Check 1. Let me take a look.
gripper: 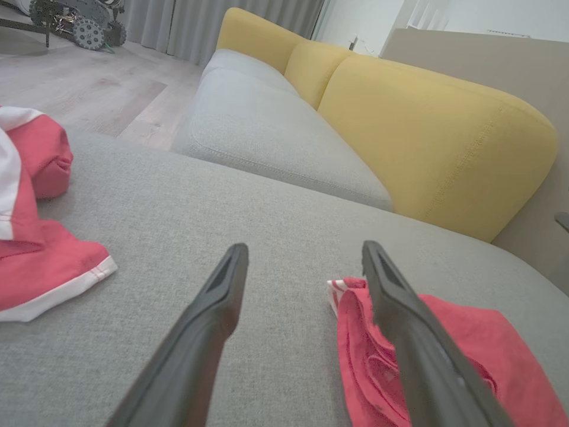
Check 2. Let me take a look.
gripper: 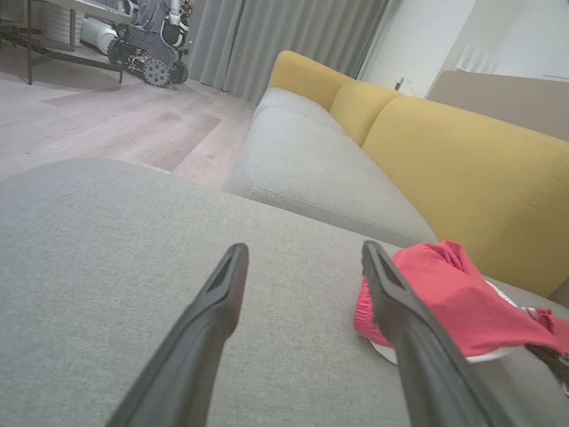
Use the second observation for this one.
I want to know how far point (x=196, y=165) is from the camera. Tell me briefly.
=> From the lens, point (x=196, y=165) is about 143.8 centimeters away.
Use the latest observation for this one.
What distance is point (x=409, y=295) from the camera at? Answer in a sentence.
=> Relative to the camera, point (x=409, y=295) sits at a depth of 7.6 centimeters.
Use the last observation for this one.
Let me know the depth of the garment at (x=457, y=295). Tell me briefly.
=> The depth of the garment at (x=457, y=295) is 26.5 centimeters.
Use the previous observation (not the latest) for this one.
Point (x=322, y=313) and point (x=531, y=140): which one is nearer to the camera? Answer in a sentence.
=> Point (x=322, y=313) and point (x=531, y=140) differ in depth, and the closer of them is point (x=322, y=313).
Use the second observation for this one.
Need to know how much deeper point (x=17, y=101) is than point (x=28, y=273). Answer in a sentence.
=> The front-to-back separation from point (x=28, y=273) back to point (x=17, y=101) is 110.8 centimeters.
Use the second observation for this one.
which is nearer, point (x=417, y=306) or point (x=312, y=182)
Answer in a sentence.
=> For point (x=417, y=306) versus point (x=312, y=182), closer to the camera is point (x=417, y=306).
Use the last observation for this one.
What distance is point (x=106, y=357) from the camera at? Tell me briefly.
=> The picture puts point (x=106, y=357) at a depth of 18.9 centimeters.
